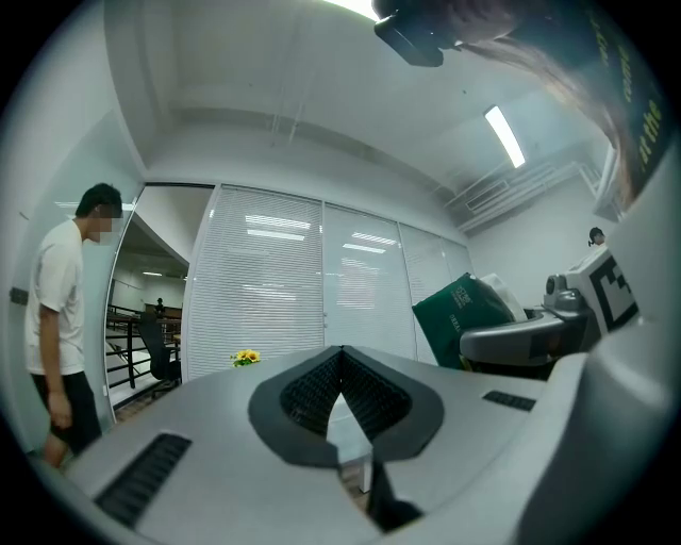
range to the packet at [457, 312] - 10.9 cm
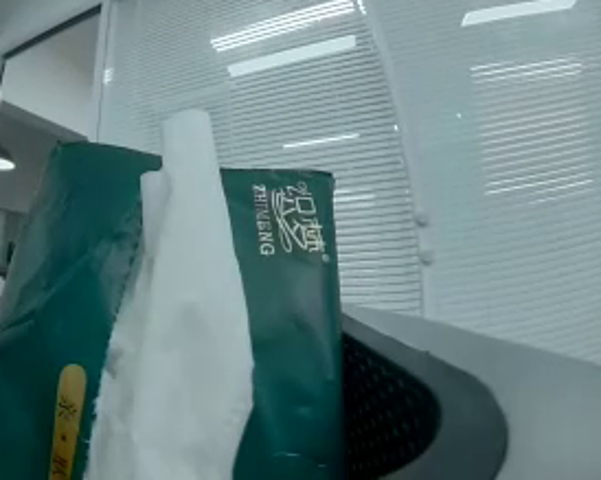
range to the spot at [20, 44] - 118.0 cm
